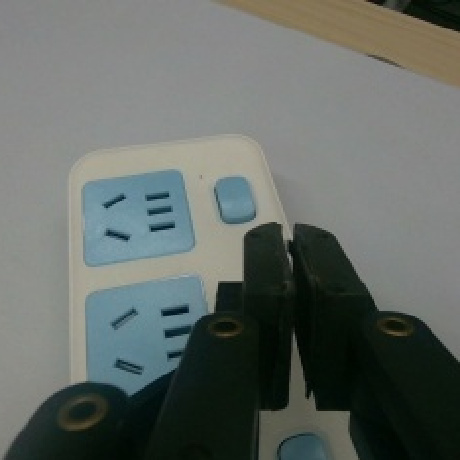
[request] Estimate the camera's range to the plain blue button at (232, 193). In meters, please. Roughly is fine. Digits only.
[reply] 0.15
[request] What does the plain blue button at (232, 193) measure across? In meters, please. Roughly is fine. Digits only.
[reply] 0.01
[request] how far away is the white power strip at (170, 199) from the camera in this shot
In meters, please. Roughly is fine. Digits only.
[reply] 0.14
